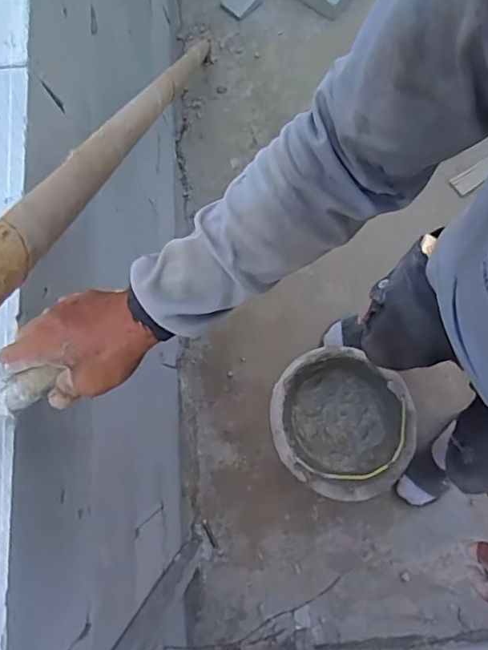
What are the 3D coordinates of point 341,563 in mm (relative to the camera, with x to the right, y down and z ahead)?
(226, 541, 1251)

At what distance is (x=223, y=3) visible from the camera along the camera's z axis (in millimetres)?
1450

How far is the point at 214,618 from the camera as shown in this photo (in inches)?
50.15

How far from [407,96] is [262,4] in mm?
1424

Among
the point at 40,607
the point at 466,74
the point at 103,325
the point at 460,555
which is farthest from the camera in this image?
the point at 460,555

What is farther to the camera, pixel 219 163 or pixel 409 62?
pixel 219 163

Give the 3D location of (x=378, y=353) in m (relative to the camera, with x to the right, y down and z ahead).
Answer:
(0.216, 0.043, 0.844)

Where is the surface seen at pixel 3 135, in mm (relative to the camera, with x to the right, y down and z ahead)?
(-248, -198, 556)

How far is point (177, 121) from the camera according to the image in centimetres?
143.3

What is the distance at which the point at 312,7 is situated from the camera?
1.447 meters

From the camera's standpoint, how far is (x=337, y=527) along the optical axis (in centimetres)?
126.8

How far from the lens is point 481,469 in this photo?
791mm

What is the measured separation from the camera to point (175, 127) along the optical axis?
4.691ft

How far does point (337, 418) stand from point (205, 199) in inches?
26.11

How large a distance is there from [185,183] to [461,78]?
120.9cm

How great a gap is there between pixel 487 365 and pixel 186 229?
1033 mm

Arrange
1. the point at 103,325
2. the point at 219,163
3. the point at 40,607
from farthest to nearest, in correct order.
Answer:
the point at 219,163 → the point at 40,607 → the point at 103,325

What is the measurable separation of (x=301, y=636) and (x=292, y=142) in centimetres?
118.4

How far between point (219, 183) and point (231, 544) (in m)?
0.898

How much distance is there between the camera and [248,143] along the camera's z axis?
144.2 centimetres

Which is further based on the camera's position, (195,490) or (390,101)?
(195,490)

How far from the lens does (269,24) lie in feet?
4.820

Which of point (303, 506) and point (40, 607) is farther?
point (303, 506)
